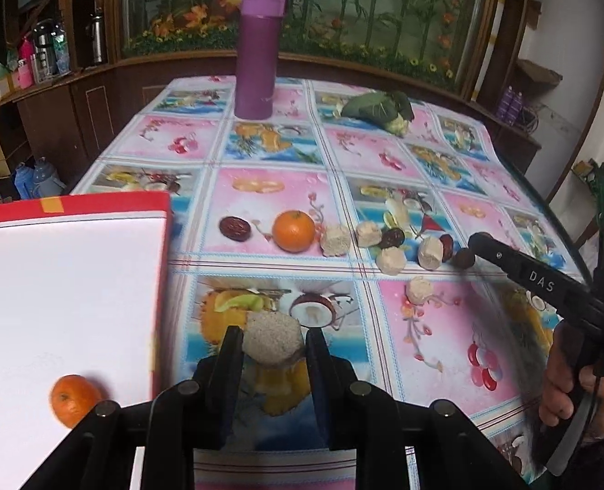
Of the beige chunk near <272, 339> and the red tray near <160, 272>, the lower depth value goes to the beige chunk.
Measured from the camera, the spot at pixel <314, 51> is 43.3 in away.
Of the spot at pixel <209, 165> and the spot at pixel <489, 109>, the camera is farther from the spot at pixel <489, 109>.
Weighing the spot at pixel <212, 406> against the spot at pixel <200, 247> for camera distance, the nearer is the spot at pixel <212, 406>.
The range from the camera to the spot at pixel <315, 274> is 8.9 in.
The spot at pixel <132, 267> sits 7.4 in from the camera.
